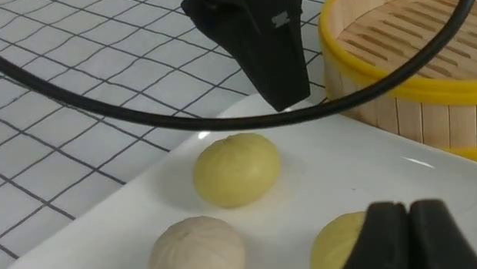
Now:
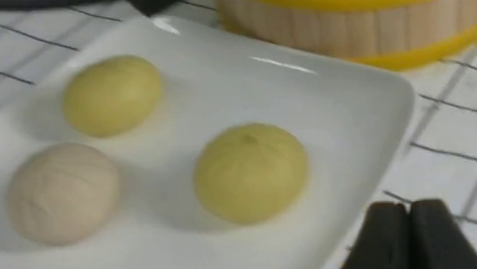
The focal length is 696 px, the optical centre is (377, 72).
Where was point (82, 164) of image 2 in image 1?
[219, 241]
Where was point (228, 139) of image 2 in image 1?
[348, 228]
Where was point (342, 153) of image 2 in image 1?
hidden
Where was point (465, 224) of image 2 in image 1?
out of view
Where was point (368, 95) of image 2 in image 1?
[471, 188]
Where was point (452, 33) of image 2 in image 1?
out of view
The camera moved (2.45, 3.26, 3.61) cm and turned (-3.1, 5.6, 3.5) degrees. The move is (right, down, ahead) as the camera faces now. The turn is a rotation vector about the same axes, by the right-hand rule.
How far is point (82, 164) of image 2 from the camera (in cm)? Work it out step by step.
Same point in image 1: (219, 241)
Lens distortion: small
Without the rotation = (219, 241) rotated by (3.1, -5.6, -3.5) degrees = (158, 217)
Parallax in x = 158 - 82 = 76 px
Pixels from centre = 158 - 377 = -219 px
Depth = (focal length * move right - pixels from centre * move ahead) / parallax = (696 * 2.45 - (-219) * 3.61) / 76 = (1705.2 - (-790.59)) / 76 = 2495.79 / 76 = 32.8 cm
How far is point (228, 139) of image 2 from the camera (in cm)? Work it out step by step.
Same point in image 1: (348, 228)
Lens distortion: small
Without the rotation = (348, 228) rotated by (3.1, -5.6, -3.5) degrees = (289, 194)
Parallax in x = 289 - 228 = 61 px
Pixels from centre = 289 - 377 = -88 px
Depth = (focal length * move right - pixels from centre * move ahead) / parallax = (696 * 2.45 - (-88) * 3.61) / 61 = (1705.2 - (-317.68)) / 61 = 2022.88 / 61 = 33.2 cm
